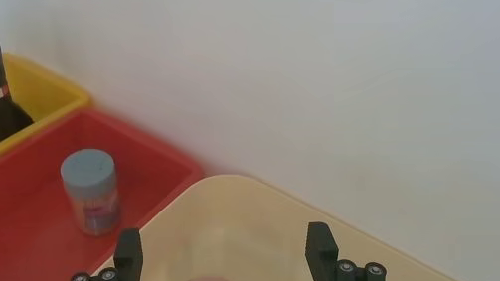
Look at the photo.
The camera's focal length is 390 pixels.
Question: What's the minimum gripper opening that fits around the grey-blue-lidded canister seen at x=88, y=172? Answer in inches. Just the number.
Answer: 1.7

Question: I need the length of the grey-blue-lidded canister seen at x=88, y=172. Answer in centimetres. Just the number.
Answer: 8.9

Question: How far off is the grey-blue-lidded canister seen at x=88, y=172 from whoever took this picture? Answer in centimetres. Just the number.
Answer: 35.8

